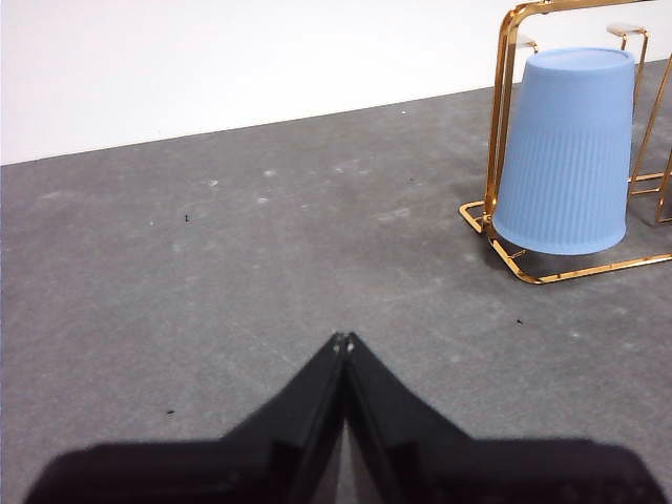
the spot at pixel <563, 206> vs the spot at pixel <12, 64> nearer: The spot at pixel <563, 206>
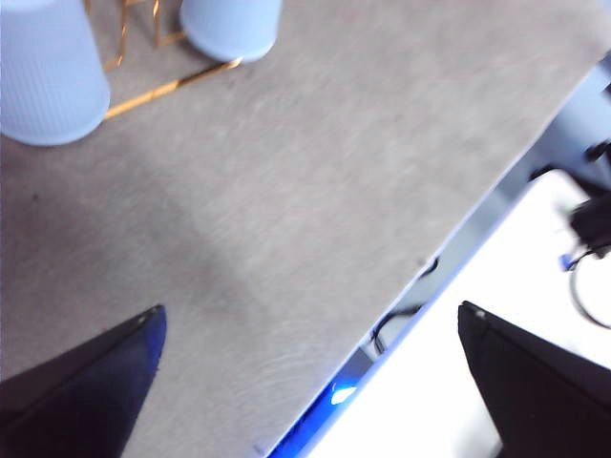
the spot at pixel <143, 138> vs the cups at <48, 77> nearer: The cups at <48, 77>
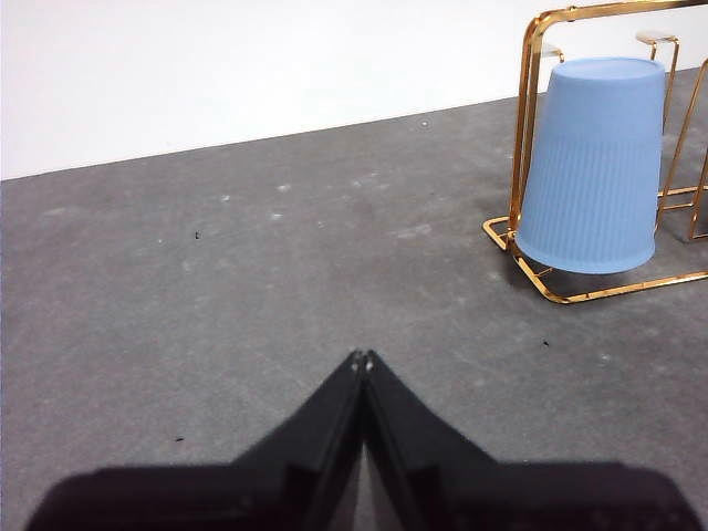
the spot at pixel <457, 94> vs the spot at pixel <304, 375> nearer: The spot at pixel <304, 375>
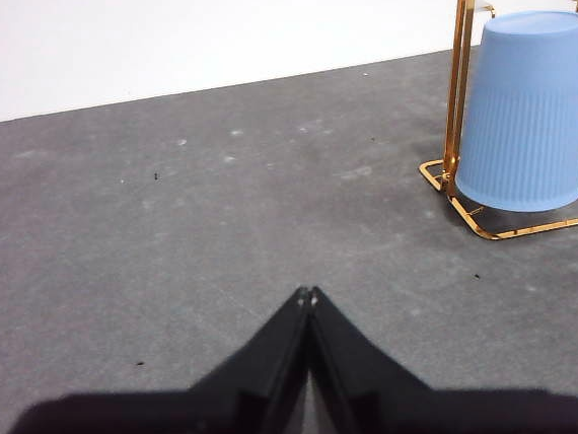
the spot at pixel <52, 110> vs the spot at pixel <154, 269> nearer: The spot at pixel <154, 269>
